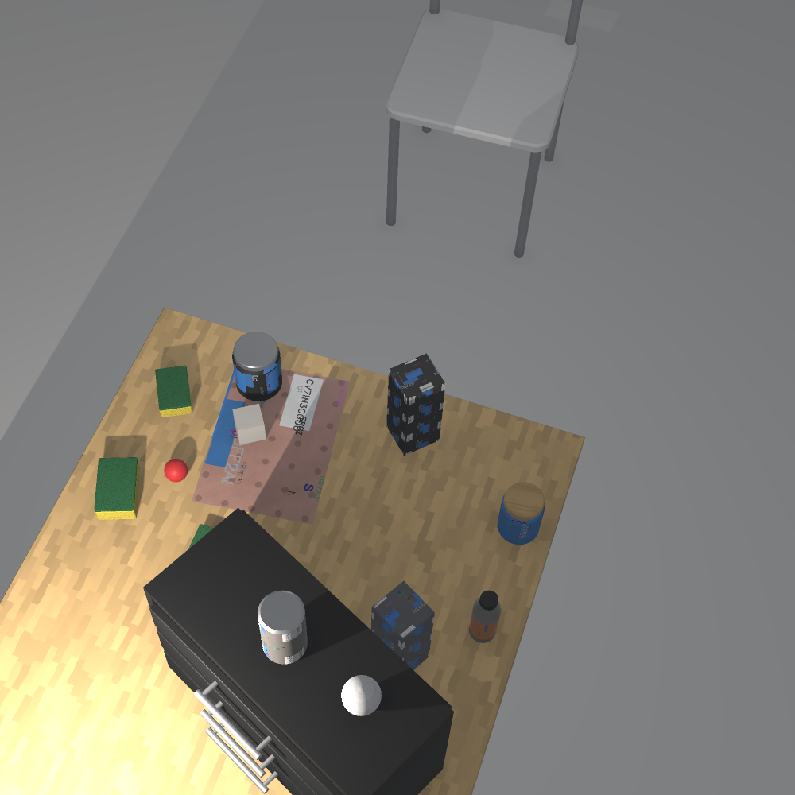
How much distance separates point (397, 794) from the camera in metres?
1.96

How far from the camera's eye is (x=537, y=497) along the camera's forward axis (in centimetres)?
226.3

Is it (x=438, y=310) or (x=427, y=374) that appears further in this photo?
(x=438, y=310)

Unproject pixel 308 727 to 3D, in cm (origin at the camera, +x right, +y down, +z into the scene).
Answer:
(-12.6, 46.8, 185.9)

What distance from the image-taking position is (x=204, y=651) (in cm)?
192.5

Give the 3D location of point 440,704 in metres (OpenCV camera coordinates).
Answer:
(0.062, 0.442, 1.882)

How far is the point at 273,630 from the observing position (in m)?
1.81

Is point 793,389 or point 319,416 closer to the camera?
point 319,416

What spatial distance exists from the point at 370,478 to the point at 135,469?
1.392 ft

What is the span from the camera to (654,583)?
3.19 metres

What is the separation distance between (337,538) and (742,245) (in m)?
1.93

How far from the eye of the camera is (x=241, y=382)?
243.5 centimetres

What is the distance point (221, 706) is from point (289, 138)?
7.521ft

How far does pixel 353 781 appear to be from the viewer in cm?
182.0

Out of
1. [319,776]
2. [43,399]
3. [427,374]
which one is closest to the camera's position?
[319,776]

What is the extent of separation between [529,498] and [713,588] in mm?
1112

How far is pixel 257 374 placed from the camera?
239.5cm
